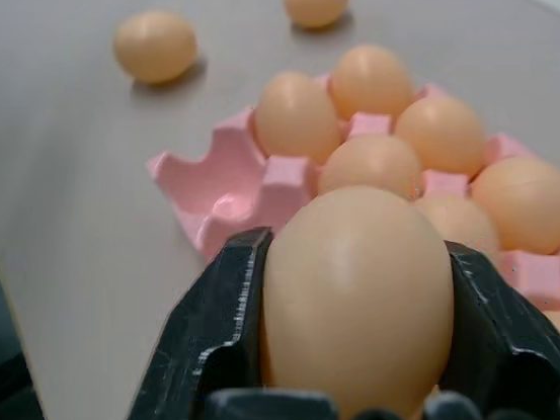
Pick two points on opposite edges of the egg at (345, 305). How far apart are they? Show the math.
True span ~ 3.4 cm
Opposite edges: (262, 305), (452, 305)
Span in the image = 452 - 262 = 190 px
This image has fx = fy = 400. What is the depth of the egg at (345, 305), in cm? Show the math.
Distance from the camera = focal length * true span / span in the image = 400 * 3.4 / 190 = 7.2 cm
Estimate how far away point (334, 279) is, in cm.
6.7
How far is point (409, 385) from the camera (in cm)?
6.8
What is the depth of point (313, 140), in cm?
18.2
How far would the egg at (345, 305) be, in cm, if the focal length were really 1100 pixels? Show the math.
Distance from the camera = focal length * true span / span in the image = 1100 * 3.4 / 190 = 19.7 cm
